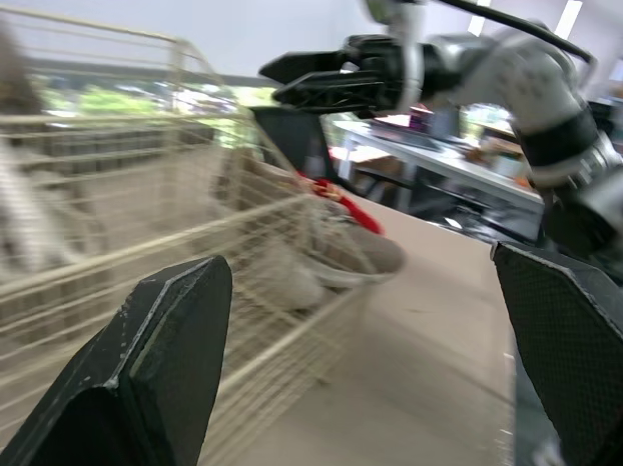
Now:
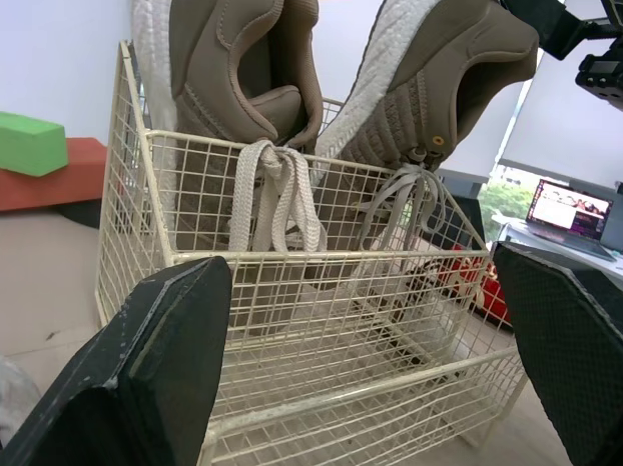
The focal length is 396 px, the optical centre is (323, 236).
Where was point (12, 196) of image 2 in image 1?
out of view
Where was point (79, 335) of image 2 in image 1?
out of view
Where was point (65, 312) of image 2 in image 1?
out of view
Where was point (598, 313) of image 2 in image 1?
on the gripper
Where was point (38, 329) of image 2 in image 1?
out of view
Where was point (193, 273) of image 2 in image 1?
on the gripper
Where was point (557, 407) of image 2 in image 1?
on the gripper
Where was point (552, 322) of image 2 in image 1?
on the gripper
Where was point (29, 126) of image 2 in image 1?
out of view
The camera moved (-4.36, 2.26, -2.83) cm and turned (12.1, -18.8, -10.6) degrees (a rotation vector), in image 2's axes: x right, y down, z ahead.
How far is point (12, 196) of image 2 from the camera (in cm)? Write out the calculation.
Same point in image 1: out of view, so can't triangulate
Depth by eye ≈ 40.6 cm
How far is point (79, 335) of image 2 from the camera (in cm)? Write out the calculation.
Same point in image 1: out of view, so can't triangulate
Depth by eye ≈ 28.4 cm
